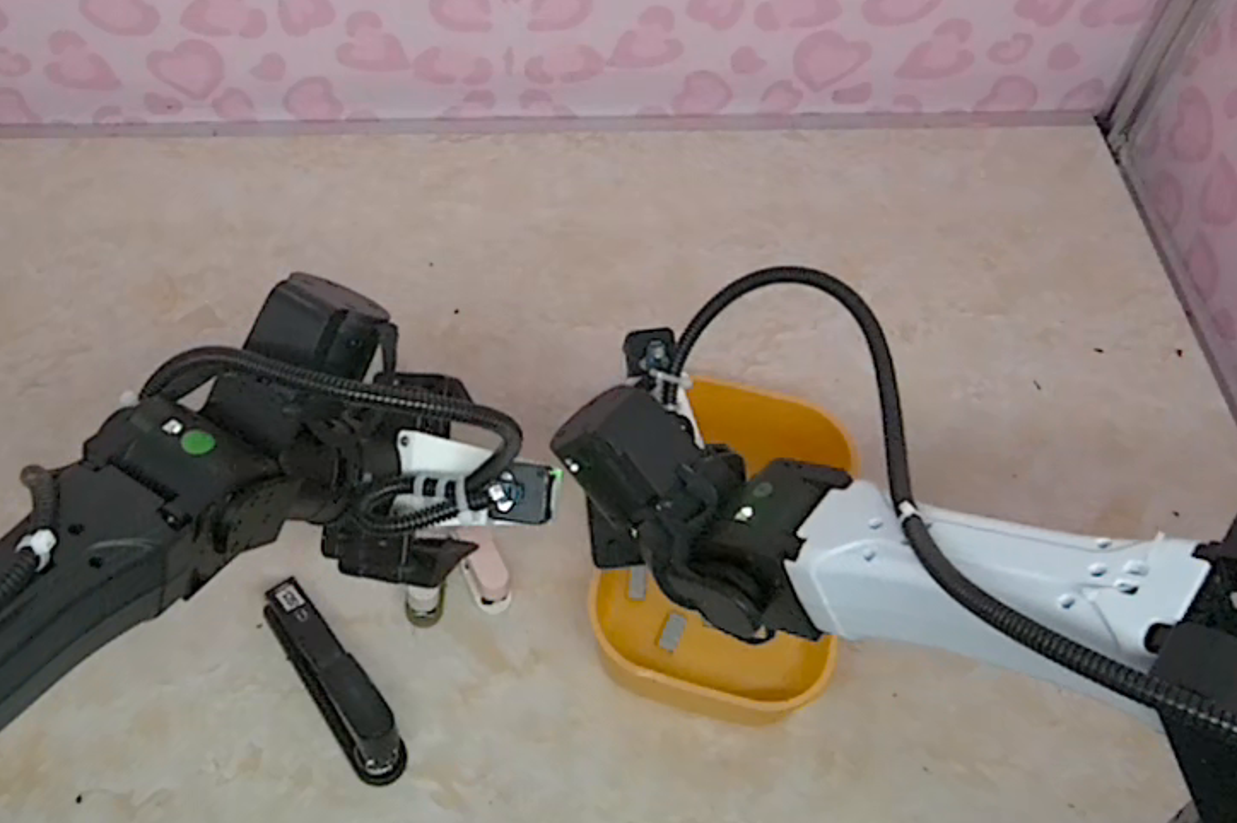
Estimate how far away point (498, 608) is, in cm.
91.5
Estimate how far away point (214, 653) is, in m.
0.905
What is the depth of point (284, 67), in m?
1.222
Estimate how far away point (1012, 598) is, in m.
0.525
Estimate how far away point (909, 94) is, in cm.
125.3
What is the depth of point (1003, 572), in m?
0.535
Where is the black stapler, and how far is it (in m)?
(352, 704), 0.848 m
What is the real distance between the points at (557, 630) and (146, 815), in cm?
30.4
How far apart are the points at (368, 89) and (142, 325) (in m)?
0.323
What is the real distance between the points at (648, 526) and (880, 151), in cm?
65.4
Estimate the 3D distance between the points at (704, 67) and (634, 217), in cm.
17.2
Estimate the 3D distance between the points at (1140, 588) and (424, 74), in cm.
83.7
